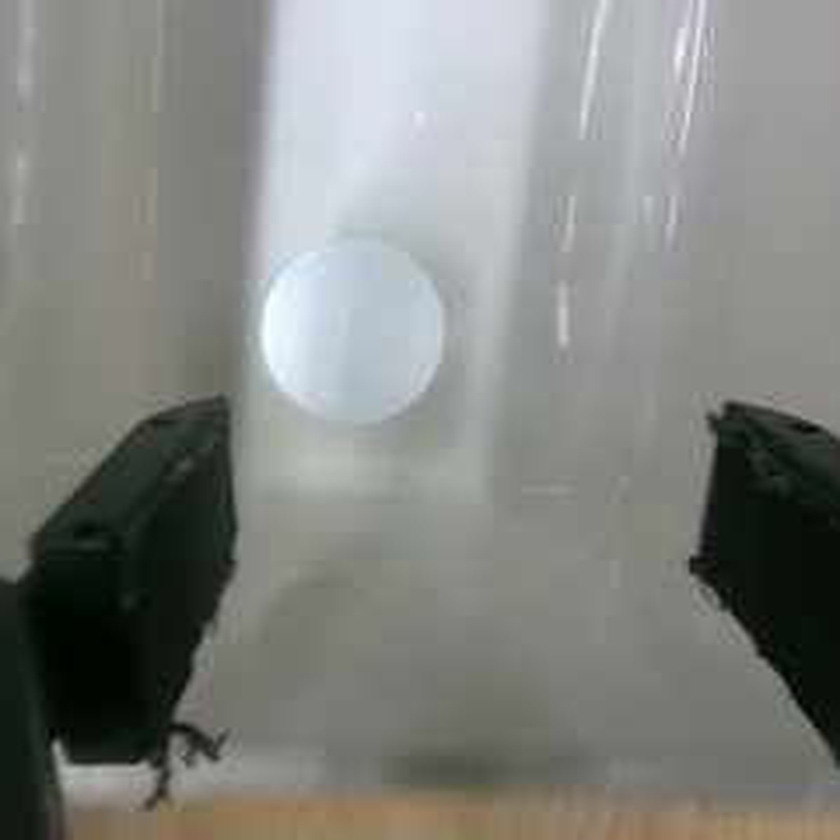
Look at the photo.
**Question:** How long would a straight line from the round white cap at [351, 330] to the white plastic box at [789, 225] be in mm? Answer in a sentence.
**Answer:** A straight line from the round white cap to the white plastic box would be 136 mm long.

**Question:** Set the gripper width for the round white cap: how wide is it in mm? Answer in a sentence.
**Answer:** The real-world width of the round white cap is close to 40 mm.

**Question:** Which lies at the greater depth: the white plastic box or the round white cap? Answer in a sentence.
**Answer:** Between the white plastic box and the round white cap, the more distant from the lens is the white plastic box.

